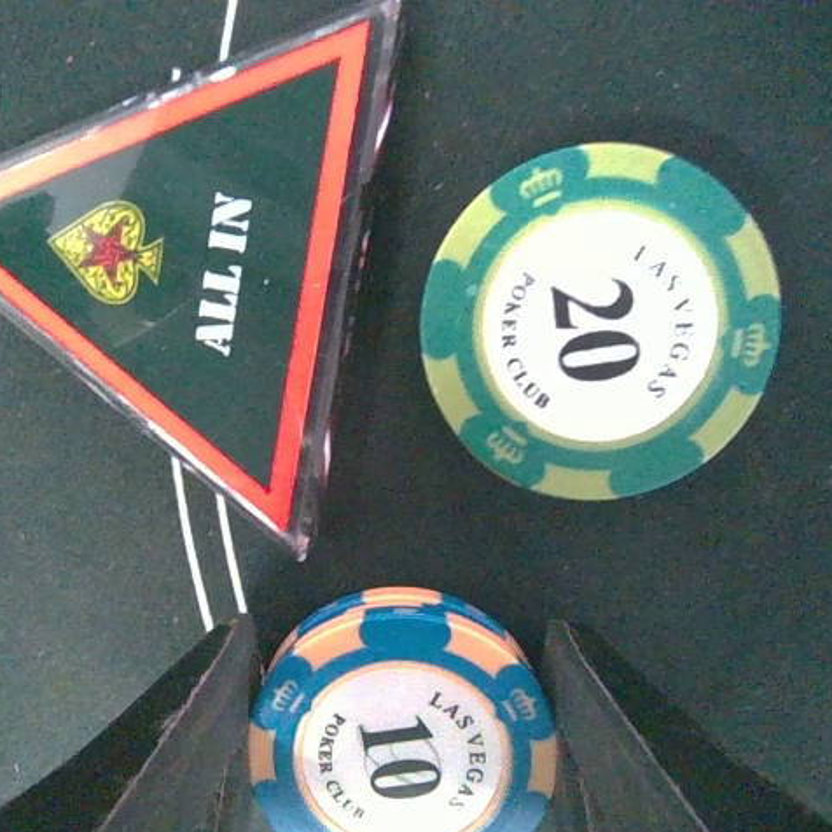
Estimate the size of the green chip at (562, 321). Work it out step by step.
Actual size ≈ 3.9 cm
Opposite edges: (422, 321), (778, 321)
Size in pixels = 778 - 422 = 356 px
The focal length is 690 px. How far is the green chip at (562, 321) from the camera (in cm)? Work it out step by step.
Distance = focal length × actual size / size in pixels = 690 × 3.9 / 356 = 7.6 cm
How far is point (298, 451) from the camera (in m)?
0.084
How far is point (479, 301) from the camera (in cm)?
7.6
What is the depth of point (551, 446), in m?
0.078
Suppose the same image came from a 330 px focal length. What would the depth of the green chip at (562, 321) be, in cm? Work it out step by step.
Distance = focal length × actual size / size in pixels = 330 × 3.9 / 356 = 3.6 cm
